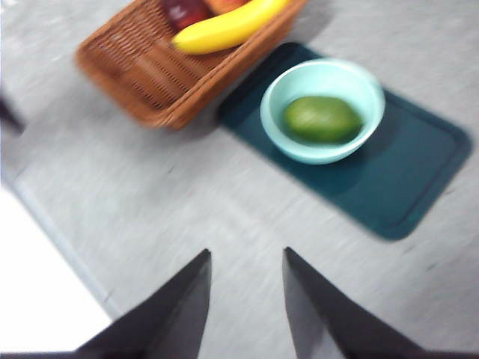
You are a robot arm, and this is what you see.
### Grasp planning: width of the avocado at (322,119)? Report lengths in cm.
about 4.9cm

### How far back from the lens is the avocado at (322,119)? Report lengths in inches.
about 13.8in

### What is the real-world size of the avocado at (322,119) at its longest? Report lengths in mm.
about 85mm

